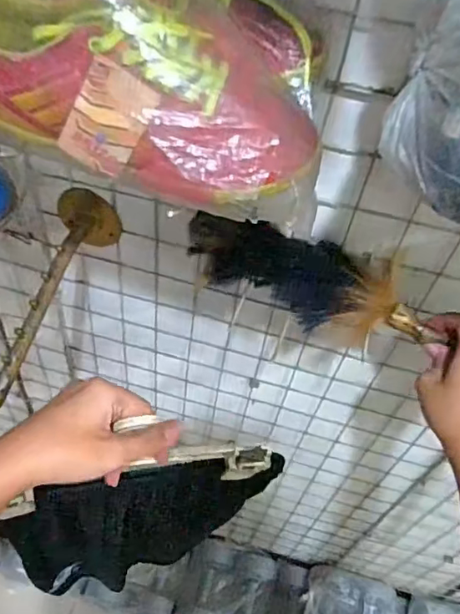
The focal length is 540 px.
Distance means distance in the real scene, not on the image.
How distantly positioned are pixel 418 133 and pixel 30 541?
69.5 cm

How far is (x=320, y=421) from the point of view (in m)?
0.814

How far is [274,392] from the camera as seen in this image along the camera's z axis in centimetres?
78.8

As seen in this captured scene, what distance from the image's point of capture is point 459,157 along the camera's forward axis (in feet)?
0.992

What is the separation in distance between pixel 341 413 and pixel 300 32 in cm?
53.1

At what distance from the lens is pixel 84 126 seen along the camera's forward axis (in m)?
0.334

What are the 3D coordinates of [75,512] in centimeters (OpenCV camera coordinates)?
(-23.4, 31.2, 74.3)

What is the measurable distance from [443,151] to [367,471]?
0.680 metres

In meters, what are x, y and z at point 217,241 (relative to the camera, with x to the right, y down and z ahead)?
(-0.016, -0.055, 0.543)

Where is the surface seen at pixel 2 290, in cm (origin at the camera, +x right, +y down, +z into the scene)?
(-33.9, -1.6, 78.2)

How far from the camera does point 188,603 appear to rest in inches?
45.50

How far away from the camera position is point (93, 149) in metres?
0.341

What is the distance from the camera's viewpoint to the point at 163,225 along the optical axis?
0.622 m

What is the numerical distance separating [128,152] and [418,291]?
0.363m

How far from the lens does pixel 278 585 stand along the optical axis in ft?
3.868

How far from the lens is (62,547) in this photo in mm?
723

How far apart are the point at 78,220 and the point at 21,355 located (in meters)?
0.179
